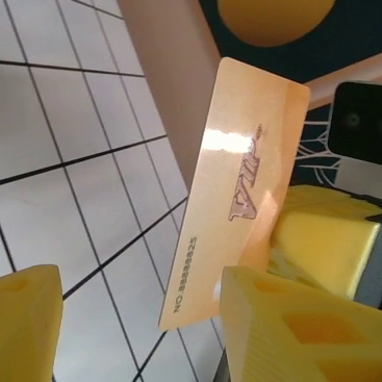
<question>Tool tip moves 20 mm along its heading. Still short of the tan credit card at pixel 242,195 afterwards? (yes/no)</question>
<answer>yes</answer>
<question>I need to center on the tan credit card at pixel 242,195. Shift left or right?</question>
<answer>Right for the tan credit card at pixel 242,195.</answer>
